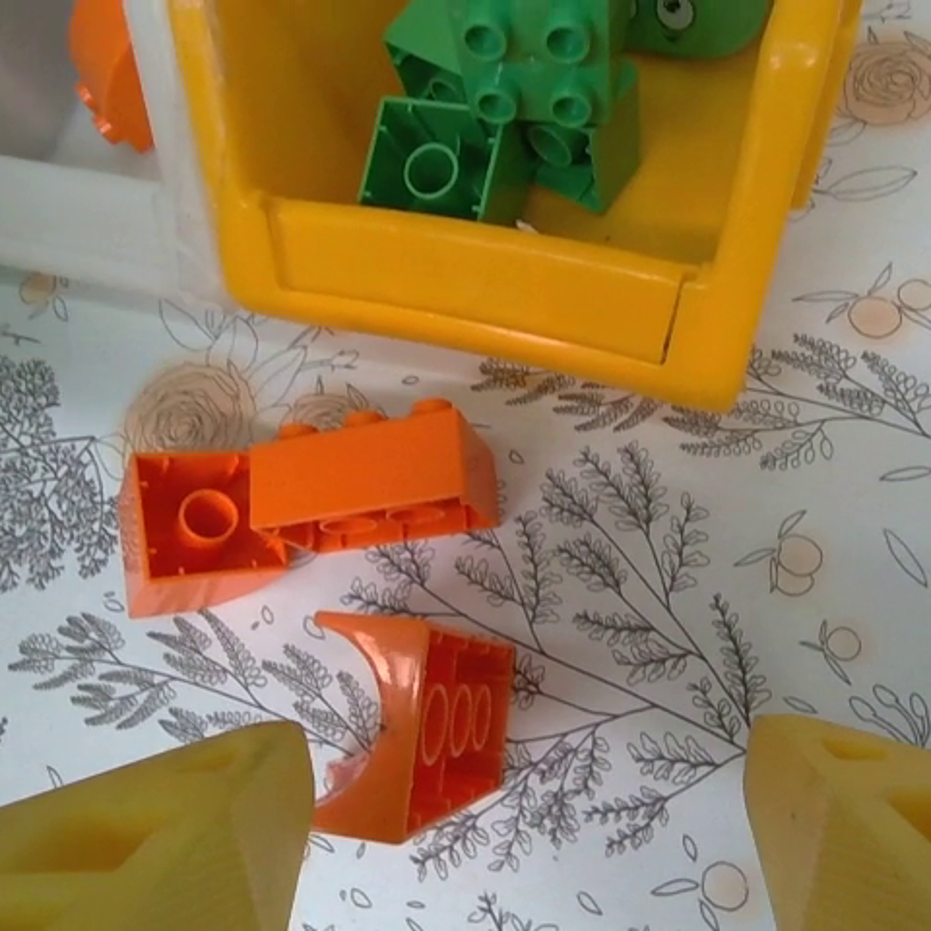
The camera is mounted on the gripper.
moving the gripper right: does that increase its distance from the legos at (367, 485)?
yes

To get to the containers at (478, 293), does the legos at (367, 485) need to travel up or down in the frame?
up

